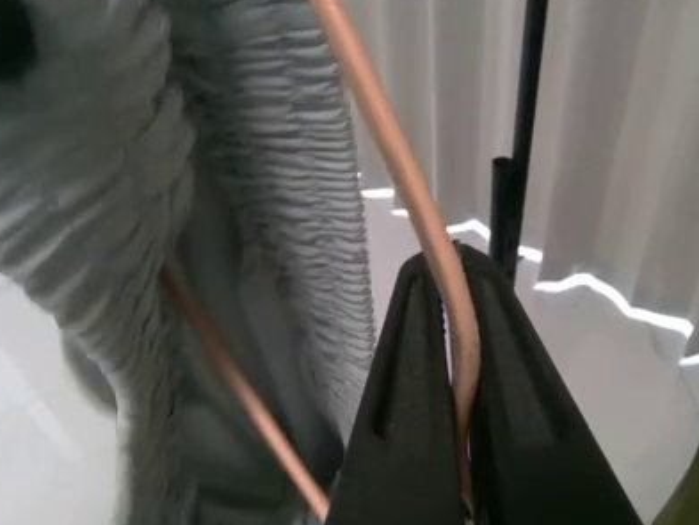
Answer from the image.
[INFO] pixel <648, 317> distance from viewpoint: 1.41 m
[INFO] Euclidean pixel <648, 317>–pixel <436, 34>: 0.91 m
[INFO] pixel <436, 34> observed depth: 1.47 m
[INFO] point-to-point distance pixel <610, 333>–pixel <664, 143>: 0.49 m
